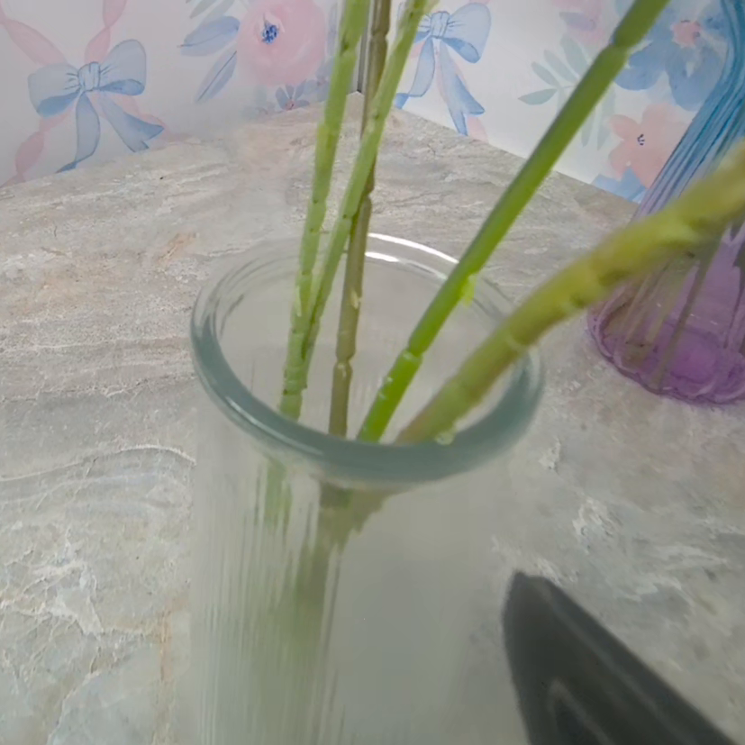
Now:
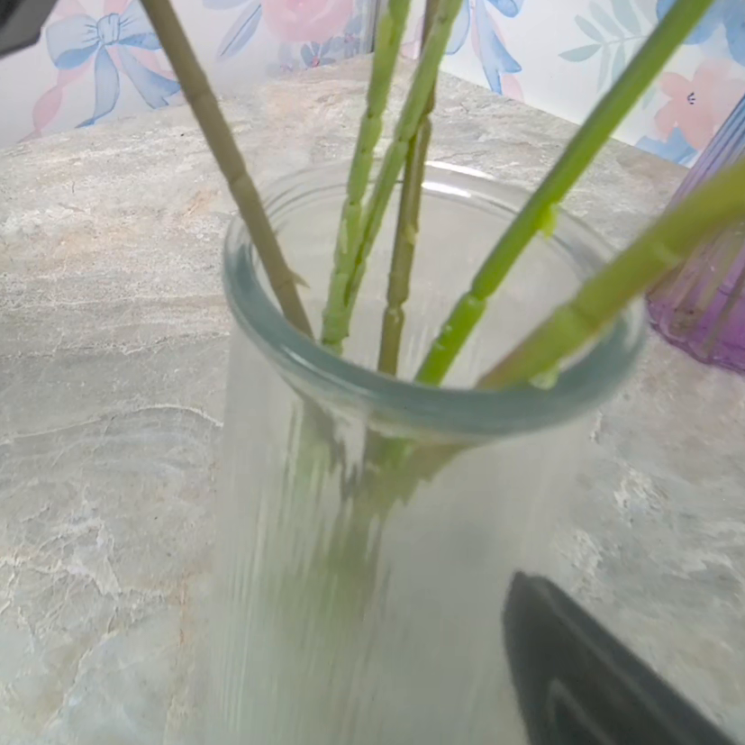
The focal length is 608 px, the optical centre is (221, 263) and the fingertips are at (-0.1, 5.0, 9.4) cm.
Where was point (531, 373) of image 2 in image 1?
[435, 432]
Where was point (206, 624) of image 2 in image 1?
[186, 661]
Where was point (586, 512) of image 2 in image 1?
[546, 540]
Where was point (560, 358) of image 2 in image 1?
[456, 420]
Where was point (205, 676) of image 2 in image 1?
[185, 711]
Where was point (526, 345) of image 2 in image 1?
[430, 406]
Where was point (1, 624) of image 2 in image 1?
out of view
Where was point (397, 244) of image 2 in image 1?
[343, 307]
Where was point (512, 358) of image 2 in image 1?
[420, 418]
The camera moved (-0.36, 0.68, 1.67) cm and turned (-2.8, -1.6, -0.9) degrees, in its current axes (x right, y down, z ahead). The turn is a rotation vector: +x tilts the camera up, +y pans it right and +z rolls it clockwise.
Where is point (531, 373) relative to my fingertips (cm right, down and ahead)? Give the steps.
Same point in image 1: (435, 432)
Lens distortion: small
Corrected for the turn = (435, 432) rotated by (2.8, 1.6, 0.9) degrees = (449, 405)
Disparity in x = 449 − 531 = -82 px
Pixels from centre = 449 − 221 = 228 px
Depth = (focal length × move right − pixels from centre × move ahead) / disparity = (608 × (-0.36) − 228 × 1.67) / (-82) = (-218.88 − 380.76) / (-82) = -599.64 / (-82) = 7.3 cm
Right of the camera = (x − centre x) × depth / focal length = (531 − 221) × 7.3 / 608 = 3.7 cm
Down from the camera = (y − centre y) × depth / focal length = (373 − 263) × 7.3 / 608 = 1.3 cm
Offset = (right, down, depth) − fingertips = (3.7, 1.3, 7.3) − (-0.1, 5.0, 9.4) = (3.8, -3.7, -2.1) cm
Between the fingers? no
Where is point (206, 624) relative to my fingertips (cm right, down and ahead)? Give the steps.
Same point in image 1: (186, 661)
Lens distortion: small
Corrected for the turn = (186, 661) rotated by (2.8, 1.6, 0.9) degrees = (198, 619)
Disparity in x = 198 − 206 = -8 px, too small to triangulate
Estimated depth ≈ 25.1 cm
Right of the camera ≈ -0.6 cm
Down from the camera ≈ 14.0 cm
Offset = (right, down, depth) − fingertips = (-0.6, 14.0, 25.1) − (-0.1, 5.0, 9.4) = (-0.5, 9.0, 15.7) cm
Between the fingers? no
